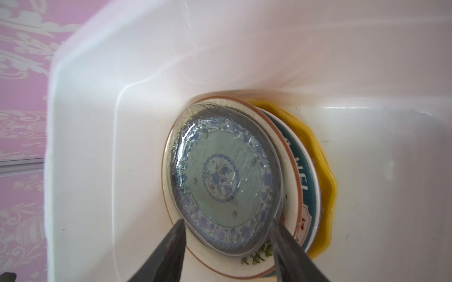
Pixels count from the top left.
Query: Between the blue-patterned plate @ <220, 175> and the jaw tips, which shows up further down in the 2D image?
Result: The jaw tips are further down in the 2D image.
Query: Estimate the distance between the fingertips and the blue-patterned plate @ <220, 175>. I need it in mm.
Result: Distance is 101 mm.
